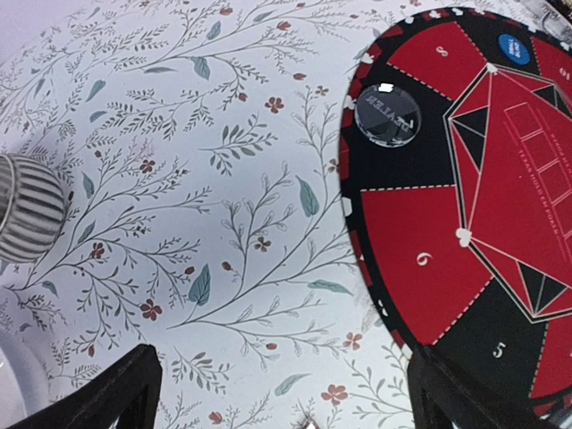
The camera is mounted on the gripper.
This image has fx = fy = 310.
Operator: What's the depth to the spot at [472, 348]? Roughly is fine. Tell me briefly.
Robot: Along the camera's viewing axis, the spot at [472, 348] is 20 centimetres out.
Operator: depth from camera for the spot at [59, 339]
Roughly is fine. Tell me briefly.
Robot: The spot at [59, 339] lies at roughly 22 centimetres from the camera.
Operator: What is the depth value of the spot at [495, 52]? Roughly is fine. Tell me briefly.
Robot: From the lens, the spot at [495, 52] is about 27 centimetres away.
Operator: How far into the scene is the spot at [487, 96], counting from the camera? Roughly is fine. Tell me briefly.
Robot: The distance from the camera to the spot at [487, 96] is 26 centimetres.
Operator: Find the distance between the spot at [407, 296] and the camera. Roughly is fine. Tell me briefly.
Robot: The range from the camera to the spot at [407, 296] is 22 centimetres.
